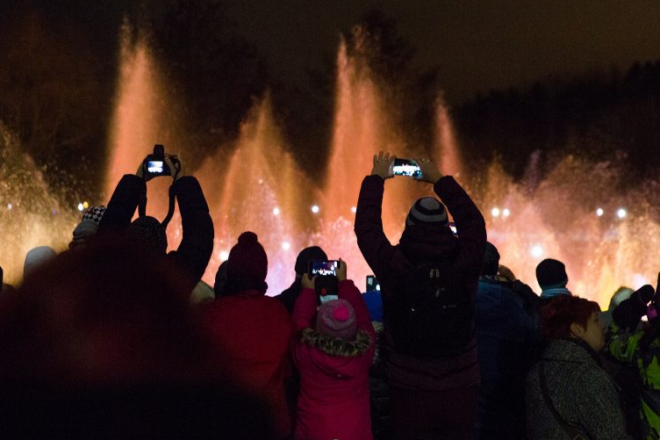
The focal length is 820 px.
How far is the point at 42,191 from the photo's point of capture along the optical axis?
33223 millimetres

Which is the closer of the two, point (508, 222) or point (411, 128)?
point (508, 222)

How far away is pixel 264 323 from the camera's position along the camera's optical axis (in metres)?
4.57

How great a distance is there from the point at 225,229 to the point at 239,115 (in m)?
21.1

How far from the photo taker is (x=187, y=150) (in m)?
45.8

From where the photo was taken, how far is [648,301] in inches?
270

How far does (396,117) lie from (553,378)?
52764mm

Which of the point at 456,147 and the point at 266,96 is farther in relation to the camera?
the point at 456,147

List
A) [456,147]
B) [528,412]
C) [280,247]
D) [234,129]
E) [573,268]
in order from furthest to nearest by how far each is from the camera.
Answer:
1. [456,147]
2. [234,129]
3. [573,268]
4. [280,247]
5. [528,412]

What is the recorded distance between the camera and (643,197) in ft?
190

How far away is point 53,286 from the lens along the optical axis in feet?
4.61

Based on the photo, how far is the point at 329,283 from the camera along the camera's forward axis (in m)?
5.19

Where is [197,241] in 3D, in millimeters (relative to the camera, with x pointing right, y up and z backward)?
(-621, -103, -3831)

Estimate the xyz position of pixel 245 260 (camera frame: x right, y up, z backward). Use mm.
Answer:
(-484, -230, -4669)

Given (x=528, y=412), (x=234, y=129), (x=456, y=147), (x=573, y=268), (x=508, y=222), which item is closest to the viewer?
(x=528, y=412)

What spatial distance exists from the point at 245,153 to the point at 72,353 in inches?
1818

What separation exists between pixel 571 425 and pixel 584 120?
2645 inches

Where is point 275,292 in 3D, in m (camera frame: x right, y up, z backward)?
(-1.38, -1.82, -20.57)

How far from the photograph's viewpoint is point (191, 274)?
3642 millimetres

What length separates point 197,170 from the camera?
147ft

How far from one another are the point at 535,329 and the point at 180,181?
108 inches

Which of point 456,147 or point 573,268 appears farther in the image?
point 456,147

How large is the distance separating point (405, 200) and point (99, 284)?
142 ft
